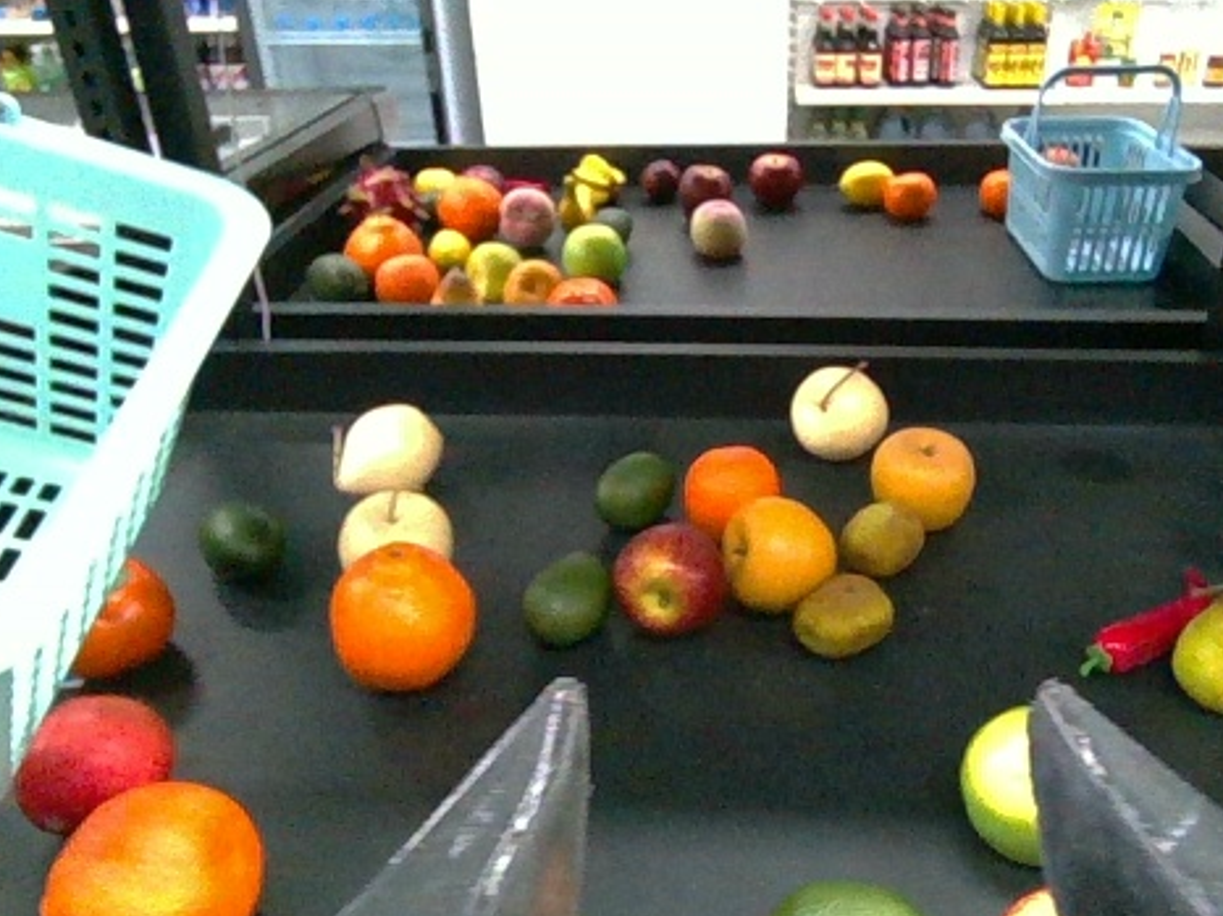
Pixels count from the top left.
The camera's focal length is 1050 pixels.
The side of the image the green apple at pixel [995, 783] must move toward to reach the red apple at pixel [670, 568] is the left.
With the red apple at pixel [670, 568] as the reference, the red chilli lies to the right in the picture.
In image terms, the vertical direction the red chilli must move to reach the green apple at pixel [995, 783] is down.
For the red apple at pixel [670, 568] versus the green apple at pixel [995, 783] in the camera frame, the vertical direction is up.
